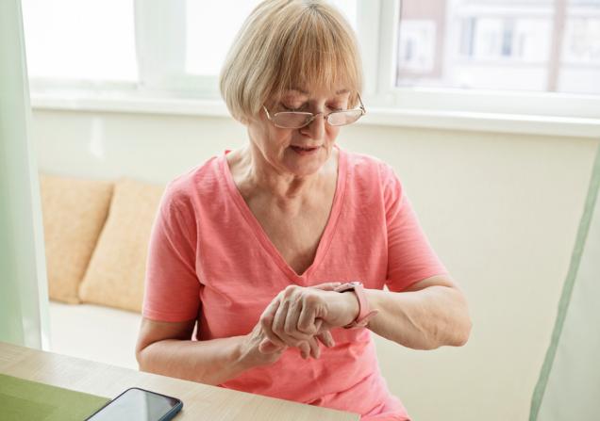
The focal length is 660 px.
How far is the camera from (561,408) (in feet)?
4.80

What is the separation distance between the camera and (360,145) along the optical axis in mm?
2018

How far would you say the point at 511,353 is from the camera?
192 cm

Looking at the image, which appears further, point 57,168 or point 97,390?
point 57,168

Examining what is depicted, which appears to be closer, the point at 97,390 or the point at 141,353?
the point at 97,390

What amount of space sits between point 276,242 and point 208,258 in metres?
0.14

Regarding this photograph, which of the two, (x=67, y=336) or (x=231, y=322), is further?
(x=67, y=336)

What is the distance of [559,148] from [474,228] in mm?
325

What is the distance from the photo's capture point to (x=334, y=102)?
1215 mm

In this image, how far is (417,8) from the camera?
2.04 metres

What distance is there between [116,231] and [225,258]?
116cm

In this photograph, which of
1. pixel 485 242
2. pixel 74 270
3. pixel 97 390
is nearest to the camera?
pixel 97 390

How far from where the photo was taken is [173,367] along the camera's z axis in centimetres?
122

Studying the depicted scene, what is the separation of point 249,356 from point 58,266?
4.82 feet

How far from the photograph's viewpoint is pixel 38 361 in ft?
3.38

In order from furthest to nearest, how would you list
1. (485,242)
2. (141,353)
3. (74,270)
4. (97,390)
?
(74,270), (485,242), (141,353), (97,390)

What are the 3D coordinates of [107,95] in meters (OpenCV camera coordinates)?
(-0.74, -0.44, 2.51)

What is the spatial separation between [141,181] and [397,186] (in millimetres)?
1321

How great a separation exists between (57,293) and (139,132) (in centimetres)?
65

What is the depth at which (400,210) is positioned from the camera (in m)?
1.36

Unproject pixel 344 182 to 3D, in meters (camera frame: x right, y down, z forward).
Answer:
(0.09, -0.06, 1.36)

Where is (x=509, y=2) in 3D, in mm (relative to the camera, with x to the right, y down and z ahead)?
(624, -619, 1947)

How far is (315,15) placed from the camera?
120 centimetres
